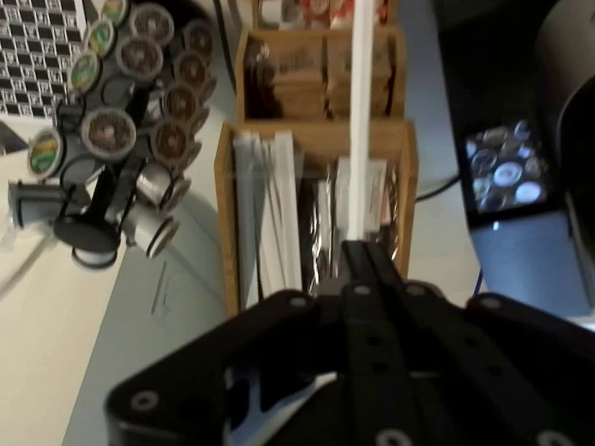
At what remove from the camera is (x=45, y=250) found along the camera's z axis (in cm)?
89.9

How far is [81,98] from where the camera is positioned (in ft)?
1.55

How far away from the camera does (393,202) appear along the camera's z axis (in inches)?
16.80

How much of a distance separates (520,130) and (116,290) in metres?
0.66

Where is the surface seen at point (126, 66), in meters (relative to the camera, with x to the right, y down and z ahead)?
(-0.188, -0.172, 0.491)

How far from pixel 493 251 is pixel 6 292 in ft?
2.89

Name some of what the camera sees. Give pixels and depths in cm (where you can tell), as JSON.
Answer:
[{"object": "wooden organizer", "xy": [408, 186], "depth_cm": 37.5}, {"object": "white straw", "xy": [361, 123]}, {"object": "pod rack", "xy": [87, 235], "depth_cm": 44.9}]

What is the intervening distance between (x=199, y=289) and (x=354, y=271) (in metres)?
0.92

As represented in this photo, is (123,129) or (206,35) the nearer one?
(123,129)

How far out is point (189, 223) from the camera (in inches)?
40.20

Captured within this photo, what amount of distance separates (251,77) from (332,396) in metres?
0.42

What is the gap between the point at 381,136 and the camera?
0.40 m

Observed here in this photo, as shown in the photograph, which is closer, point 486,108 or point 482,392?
point 482,392

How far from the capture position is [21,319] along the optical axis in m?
0.82

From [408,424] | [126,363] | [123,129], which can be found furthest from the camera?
[126,363]

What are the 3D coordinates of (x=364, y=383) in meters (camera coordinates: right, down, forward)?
(0.012, 0.029, 0.084)

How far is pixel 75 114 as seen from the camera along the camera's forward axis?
45.9 cm

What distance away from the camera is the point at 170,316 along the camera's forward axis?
911 mm
